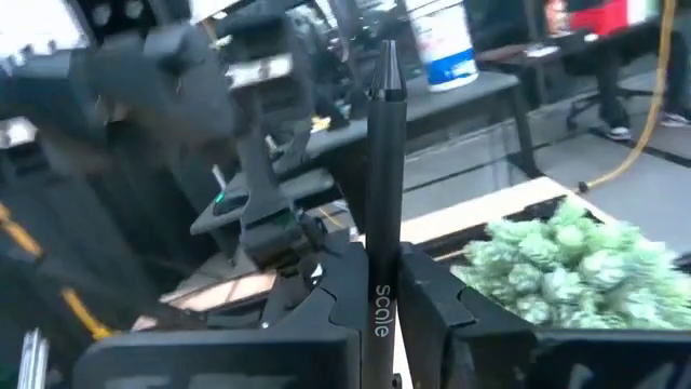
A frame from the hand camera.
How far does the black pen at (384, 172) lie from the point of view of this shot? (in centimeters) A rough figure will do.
I'd estimate 9 cm.

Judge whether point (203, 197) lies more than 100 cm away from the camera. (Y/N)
Y

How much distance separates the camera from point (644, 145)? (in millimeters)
I'd estimate 2125 mm.

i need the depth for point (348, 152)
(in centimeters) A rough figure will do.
About 75 cm from the camera.

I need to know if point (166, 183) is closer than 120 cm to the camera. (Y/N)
N

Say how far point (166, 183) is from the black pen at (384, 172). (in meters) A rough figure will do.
roughly 2.86 m

